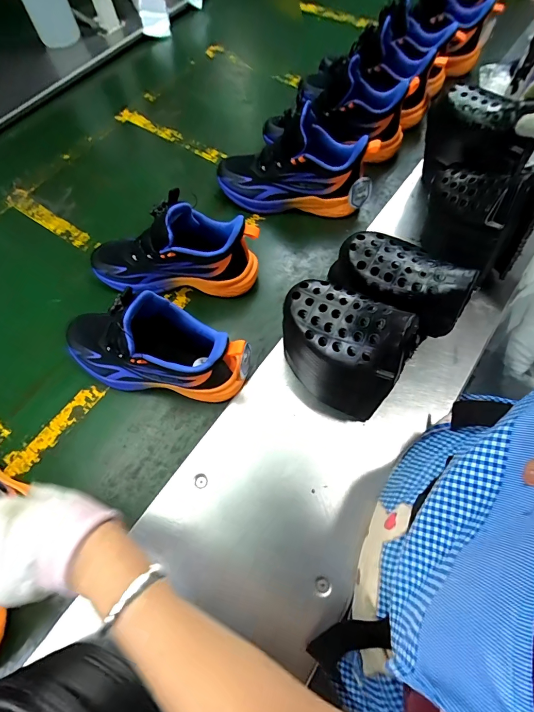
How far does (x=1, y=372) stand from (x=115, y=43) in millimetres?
993

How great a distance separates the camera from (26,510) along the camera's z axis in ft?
0.958

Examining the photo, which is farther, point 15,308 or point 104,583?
point 15,308

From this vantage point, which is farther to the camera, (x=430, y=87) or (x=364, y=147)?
(x=430, y=87)

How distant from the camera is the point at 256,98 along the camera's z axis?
930mm

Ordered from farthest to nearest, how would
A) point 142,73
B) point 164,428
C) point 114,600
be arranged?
point 142,73
point 164,428
point 114,600

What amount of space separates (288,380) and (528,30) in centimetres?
105.9

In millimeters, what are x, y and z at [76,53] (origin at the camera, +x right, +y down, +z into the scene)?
(-516, -819, 979)

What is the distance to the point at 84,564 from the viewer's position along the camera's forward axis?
271 millimetres

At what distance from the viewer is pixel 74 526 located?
0.949 ft

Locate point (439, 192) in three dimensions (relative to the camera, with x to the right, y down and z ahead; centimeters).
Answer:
(24.2, -22.9, 50.9)

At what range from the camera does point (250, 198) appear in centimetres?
64.0

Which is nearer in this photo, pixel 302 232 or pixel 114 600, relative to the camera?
pixel 114 600

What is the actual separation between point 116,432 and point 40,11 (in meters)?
1.091

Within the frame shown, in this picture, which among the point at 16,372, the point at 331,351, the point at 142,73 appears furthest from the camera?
the point at 142,73

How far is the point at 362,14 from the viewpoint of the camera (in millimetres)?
963

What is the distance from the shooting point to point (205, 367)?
419 mm

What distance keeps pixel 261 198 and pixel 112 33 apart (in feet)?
2.614

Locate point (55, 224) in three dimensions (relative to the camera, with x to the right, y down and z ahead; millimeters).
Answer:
(-391, -242, 669)

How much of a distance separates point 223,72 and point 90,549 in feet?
3.641

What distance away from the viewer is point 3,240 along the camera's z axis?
0.646 meters

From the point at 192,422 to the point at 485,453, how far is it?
0.345 m

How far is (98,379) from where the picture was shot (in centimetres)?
50.9
